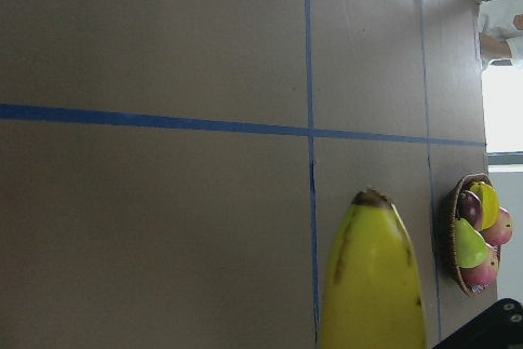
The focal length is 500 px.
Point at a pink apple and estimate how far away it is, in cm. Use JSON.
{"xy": [481, 274], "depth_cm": 94.0}
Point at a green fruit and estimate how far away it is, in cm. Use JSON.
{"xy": [469, 244], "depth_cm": 89.7}
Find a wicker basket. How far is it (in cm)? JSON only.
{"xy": [445, 242], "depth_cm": 93.8}
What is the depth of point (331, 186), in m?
0.65
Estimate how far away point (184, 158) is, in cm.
45.5
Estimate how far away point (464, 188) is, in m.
1.00
